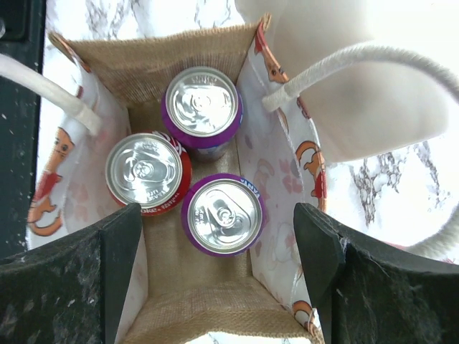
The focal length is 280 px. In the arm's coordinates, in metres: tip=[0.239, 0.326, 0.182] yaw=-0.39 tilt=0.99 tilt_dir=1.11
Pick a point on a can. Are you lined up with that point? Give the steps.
Can: at (148, 164)
Where the gripper would land, going straight down: (212, 206)
Offset right in the image ≈ -0.045 m
Offset up in the image ≈ 0.030 m
Image right, in the arm's axes = (cos(yaw), sin(yaw)) = (cos(-0.39), sin(-0.39)) = (0.925, -0.380)
Image up, in the arm's axes = (-sin(yaw), cos(yaw)) = (0.380, 0.925)
Move = offset right × image right + offset up × image up = -0.045 × (0.925, -0.380) + 0.030 × (0.380, 0.925) = (-0.030, 0.045) m
Target = tip + move = (0.239, 0.326) + (-0.030, 0.045) = (0.209, 0.371) m
Distance to move = √((-0.030)² + 0.045²) = 0.054 m
Lined up (within 0.02 m)? 0.054 ≥ 0.02, so no
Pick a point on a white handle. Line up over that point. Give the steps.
White handle: at (13, 71)
Where the gripper would land, going straight down: (212, 206)
Offset right in the image ≈ -0.097 m
Offset up in the image ≈ 0.065 m
Image right, in the arm's axes = (cos(yaw), sin(yaw)) = (cos(-0.39), sin(-0.39)) = (0.925, -0.380)
Image up, in the arm's axes = (-sin(yaw), cos(yaw)) = (0.380, 0.925)
Move = offset right × image right + offset up × image up = -0.097 × (0.925, -0.380) + 0.065 × (0.380, 0.925) = (-0.065, 0.097) m
Target = tip + move = (0.239, 0.326) + (-0.065, 0.097) = (0.174, 0.423) m
Distance to move = √((-0.065)² + 0.097²) = 0.117 m
Already lined up (within 0.02 m)? 0.117 ≥ 0.02, so no
